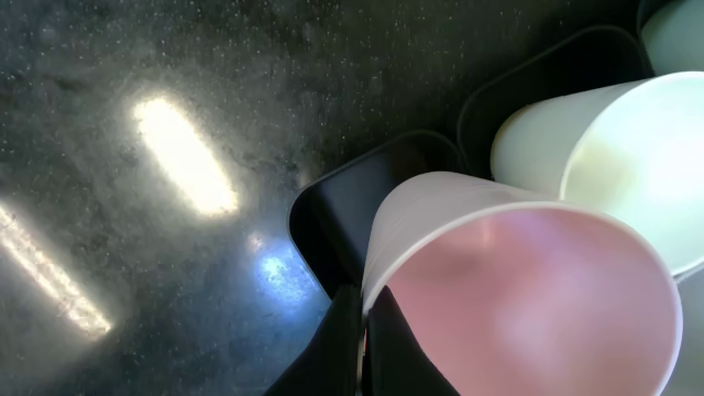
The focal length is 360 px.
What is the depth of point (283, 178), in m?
0.201
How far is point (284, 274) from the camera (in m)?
0.215
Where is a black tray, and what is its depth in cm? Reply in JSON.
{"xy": [597, 59], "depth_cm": 19.7}
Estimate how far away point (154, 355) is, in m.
0.219
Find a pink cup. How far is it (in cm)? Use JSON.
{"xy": [534, 289], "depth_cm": 12.5}
